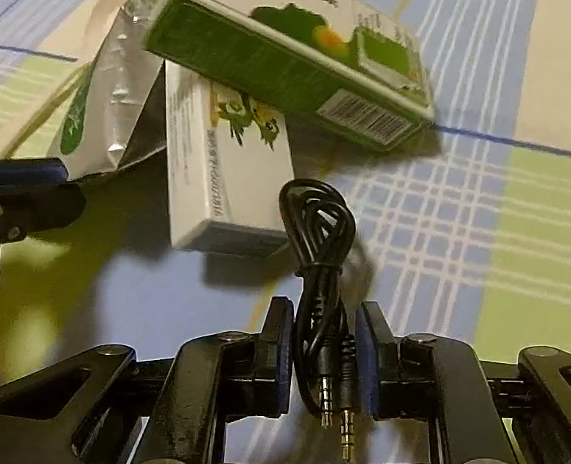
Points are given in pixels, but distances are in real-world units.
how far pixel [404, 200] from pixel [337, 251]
74 millimetres
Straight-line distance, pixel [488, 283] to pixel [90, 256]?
157 millimetres
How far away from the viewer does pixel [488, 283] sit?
190 millimetres
